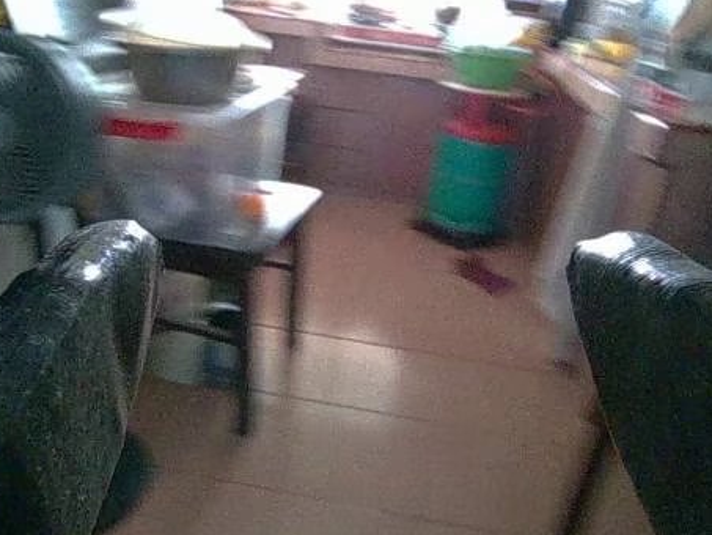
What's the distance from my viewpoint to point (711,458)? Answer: 2.8 inches.
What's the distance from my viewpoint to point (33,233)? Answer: 35.7 inches.
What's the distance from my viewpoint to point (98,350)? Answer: 2.9 inches.
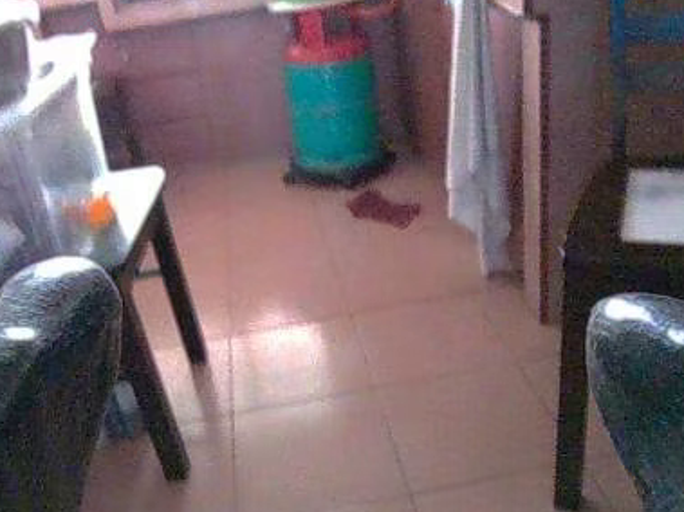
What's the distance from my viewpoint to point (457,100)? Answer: 56.5 inches.
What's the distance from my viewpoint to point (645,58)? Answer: 43.4 inches.
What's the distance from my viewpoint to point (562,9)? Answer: 46.5 inches.
